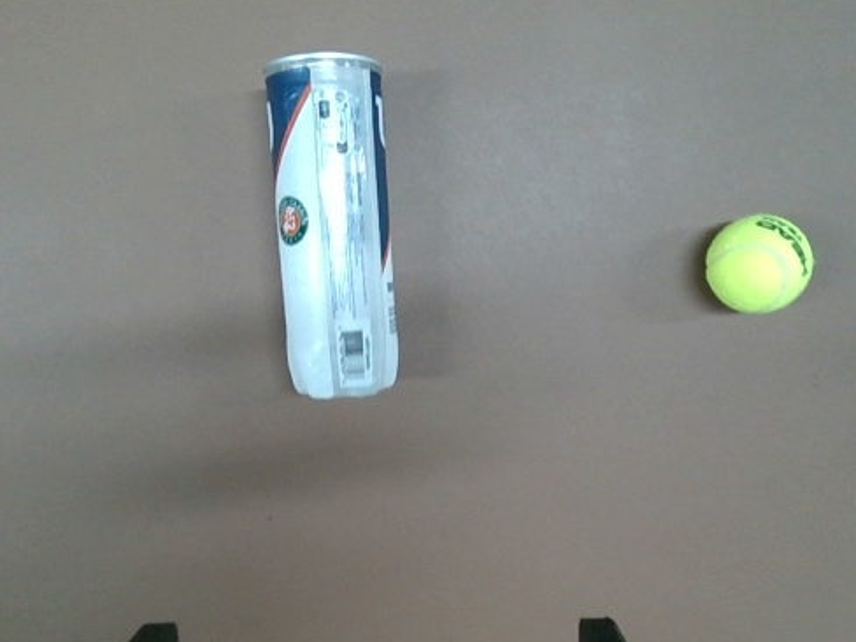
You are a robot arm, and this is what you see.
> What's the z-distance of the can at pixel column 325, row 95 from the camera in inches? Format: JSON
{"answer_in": 15.9}
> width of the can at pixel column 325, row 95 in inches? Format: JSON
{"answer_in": 2.8}
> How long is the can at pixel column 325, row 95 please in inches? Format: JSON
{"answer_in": 8.2}
